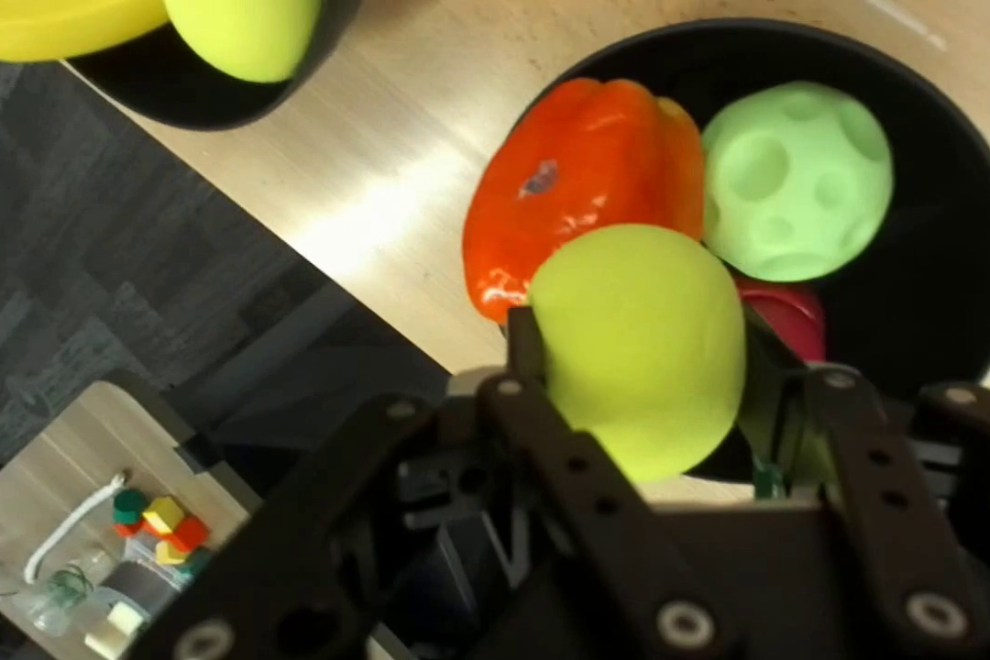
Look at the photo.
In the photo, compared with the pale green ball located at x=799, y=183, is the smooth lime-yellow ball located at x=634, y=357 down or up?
down

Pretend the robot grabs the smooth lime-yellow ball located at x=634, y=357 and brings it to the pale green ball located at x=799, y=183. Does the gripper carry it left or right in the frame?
right

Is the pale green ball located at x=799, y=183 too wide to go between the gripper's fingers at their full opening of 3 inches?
No

